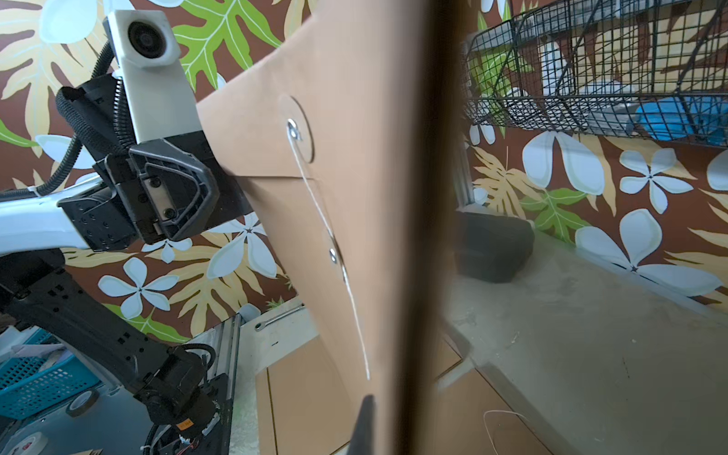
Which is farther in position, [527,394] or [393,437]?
[527,394]

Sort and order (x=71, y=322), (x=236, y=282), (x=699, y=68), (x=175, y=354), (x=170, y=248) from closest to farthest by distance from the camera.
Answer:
1. (x=699, y=68)
2. (x=71, y=322)
3. (x=175, y=354)
4. (x=170, y=248)
5. (x=236, y=282)

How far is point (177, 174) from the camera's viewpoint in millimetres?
220

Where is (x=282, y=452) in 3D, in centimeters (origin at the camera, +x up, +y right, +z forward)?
(-32.1, -12.4, 46.7)

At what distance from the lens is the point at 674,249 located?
44.9 cm

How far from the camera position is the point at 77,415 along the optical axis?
717 millimetres

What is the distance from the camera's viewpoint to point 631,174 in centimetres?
46.7

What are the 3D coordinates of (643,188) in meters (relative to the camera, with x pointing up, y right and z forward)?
(0.056, 0.432, 0.457)

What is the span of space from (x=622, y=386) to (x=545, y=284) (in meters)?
0.203

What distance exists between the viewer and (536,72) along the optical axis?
54.5 cm

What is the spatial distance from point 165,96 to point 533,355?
1.726 ft

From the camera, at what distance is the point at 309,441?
0.466m

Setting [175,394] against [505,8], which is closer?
[175,394]

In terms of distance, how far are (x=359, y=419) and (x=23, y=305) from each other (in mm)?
565

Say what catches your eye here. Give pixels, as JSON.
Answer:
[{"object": "white string", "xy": [321, 210]}]

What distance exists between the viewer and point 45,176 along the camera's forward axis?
0.625 m

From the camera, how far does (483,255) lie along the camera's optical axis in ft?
1.909

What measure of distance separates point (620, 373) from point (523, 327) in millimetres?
135
